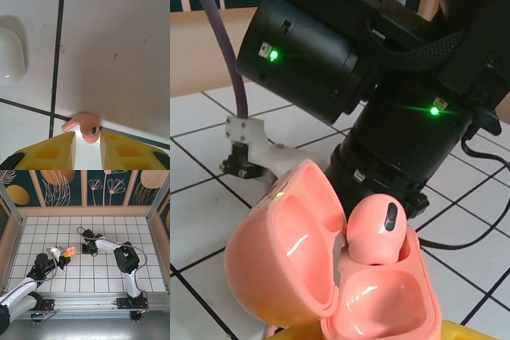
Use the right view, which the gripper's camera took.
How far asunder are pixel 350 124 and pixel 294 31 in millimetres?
424

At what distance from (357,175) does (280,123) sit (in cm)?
37.9

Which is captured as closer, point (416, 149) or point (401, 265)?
point (401, 265)

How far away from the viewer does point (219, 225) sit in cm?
40.3

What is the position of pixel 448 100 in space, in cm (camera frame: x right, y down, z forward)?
(5.5, -3.6, 20.4)

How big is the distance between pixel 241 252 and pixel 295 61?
0.150 metres

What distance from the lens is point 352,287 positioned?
8.1 centimetres

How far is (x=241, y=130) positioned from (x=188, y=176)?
0.719 feet

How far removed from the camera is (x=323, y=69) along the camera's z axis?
202 mm

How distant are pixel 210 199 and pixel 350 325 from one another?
38.7 centimetres

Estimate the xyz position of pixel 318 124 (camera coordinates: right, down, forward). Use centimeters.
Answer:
(-3.0, -6.6, 60.5)

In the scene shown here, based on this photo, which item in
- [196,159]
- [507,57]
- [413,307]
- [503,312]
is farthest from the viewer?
[196,159]

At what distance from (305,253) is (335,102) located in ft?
0.461

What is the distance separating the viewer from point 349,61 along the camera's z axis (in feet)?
0.660

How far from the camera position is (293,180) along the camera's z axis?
0.089m

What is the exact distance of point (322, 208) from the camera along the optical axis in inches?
4.09

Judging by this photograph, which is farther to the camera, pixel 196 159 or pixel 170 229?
pixel 196 159

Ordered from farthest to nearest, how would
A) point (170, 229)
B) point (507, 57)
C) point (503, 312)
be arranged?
point (170, 229), point (503, 312), point (507, 57)

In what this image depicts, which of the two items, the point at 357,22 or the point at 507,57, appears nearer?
the point at 507,57

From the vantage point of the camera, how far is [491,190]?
524mm

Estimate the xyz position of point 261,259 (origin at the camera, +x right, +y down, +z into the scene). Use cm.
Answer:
(-1.2, 1.4, 6.4)

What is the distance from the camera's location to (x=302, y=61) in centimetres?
20.1

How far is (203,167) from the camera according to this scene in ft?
1.575
